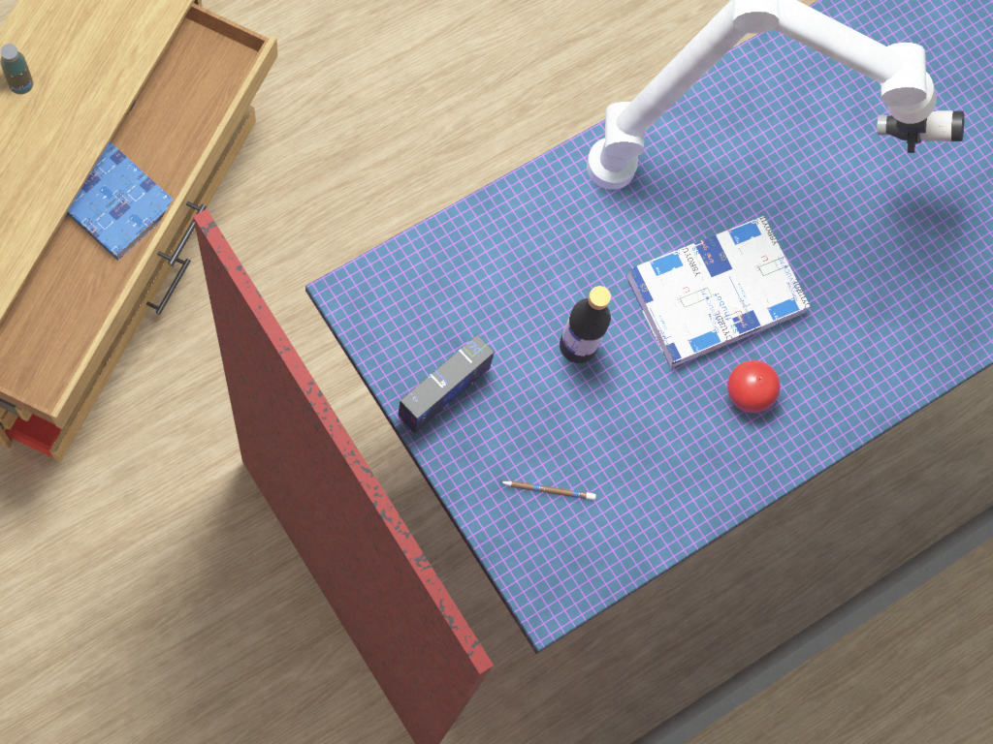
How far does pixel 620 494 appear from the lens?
2.66 m

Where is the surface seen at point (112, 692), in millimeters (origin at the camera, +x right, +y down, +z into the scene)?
(-735, 613, 3328)

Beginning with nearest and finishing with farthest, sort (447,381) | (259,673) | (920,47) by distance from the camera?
(920,47), (447,381), (259,673)

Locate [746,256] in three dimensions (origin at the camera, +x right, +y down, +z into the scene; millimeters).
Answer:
(395, -183, 2753)

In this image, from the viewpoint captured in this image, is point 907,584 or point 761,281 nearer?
point 907,584

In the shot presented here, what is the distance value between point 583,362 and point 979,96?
2.736 ft

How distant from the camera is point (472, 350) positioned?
2610 mm

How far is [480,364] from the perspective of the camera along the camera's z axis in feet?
8.55

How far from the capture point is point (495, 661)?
341.1 centimetres

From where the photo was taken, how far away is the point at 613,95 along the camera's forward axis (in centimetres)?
379.3

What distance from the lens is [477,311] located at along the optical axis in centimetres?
272.1

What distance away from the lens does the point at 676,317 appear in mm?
2712

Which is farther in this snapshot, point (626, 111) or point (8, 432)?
point (8, 432)

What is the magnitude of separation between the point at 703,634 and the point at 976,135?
1.15m

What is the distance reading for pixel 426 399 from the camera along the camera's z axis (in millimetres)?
2581

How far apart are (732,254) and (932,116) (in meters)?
0.37

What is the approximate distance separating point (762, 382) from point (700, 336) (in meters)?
0.13
